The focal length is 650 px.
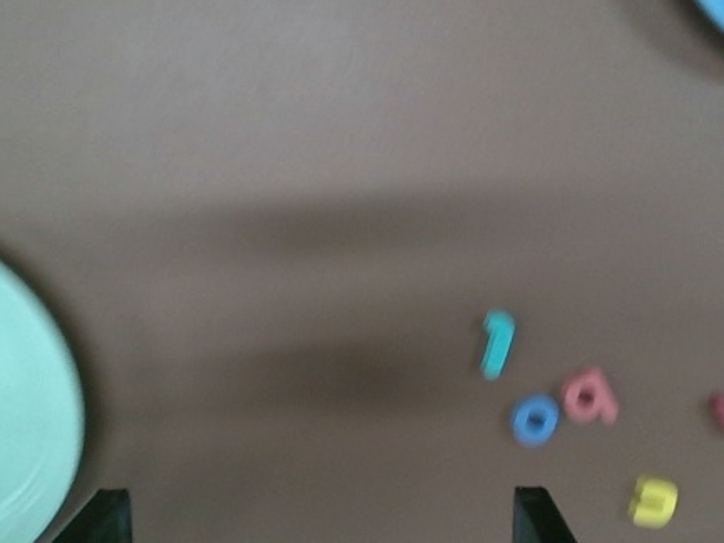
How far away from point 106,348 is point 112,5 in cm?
16.7

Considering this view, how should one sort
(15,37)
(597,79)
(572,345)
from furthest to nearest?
(572,345) > (597,79) > (15,37)

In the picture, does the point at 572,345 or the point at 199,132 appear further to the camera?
the point at 572,345

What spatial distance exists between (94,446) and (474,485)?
0.21 metres

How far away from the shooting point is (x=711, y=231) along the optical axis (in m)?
0.35

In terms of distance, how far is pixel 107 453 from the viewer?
0.34 metres

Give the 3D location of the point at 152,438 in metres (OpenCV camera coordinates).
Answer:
(-0.111, 0.088, 0.345)

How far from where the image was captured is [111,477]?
34.7 cm

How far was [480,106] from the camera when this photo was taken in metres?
0.33

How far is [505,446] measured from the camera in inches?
14.50

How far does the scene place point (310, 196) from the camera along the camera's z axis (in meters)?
0.33

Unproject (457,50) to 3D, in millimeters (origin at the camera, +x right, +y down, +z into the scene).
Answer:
(47, -109, 318)

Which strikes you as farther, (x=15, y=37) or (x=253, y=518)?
(x=253, y=518)

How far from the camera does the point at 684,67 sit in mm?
332

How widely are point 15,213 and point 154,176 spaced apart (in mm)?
69

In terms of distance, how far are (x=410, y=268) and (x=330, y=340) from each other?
5.7 centimetres

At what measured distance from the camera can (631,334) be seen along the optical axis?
36.1 centimetres

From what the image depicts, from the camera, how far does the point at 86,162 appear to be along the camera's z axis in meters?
0.31

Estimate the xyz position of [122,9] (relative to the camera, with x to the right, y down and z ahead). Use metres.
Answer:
(-0.111, -0.122, 0.298)

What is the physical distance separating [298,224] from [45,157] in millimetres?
125

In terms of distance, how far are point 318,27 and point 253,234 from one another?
10.6cm

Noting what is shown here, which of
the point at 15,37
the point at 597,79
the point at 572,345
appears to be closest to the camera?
the point at 15,37

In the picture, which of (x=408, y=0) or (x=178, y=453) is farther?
(x=178, y=453)
